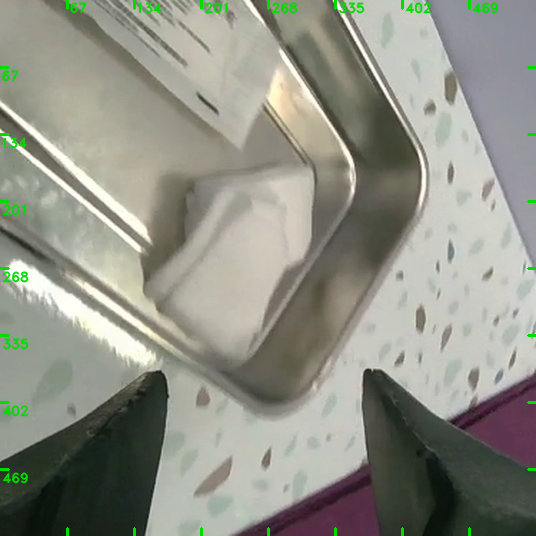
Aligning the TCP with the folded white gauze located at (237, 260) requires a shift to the left.
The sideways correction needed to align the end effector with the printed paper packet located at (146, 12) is 2.0 in to the left.
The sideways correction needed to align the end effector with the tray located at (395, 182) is 2.5 in to the right.
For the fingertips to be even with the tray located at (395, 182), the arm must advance 6.5 in.
